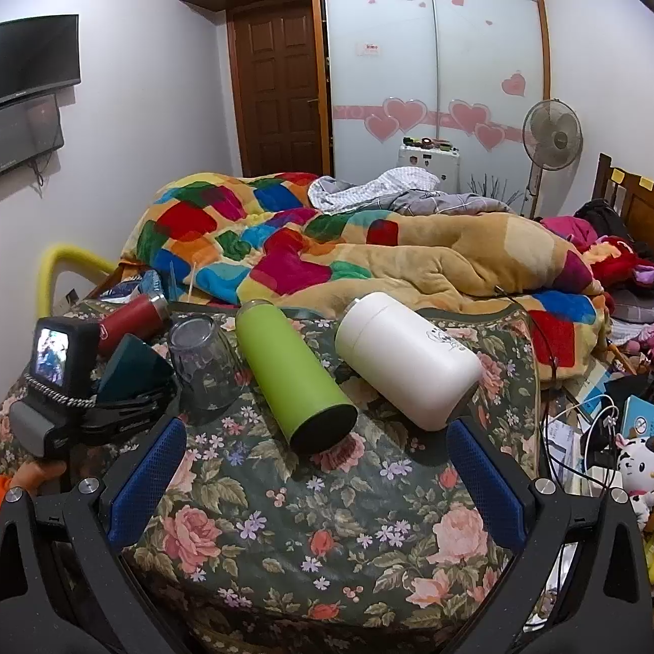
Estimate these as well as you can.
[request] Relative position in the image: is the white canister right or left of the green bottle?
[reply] Right.
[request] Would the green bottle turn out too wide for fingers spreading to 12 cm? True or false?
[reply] False.
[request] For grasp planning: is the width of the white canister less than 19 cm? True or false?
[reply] True.
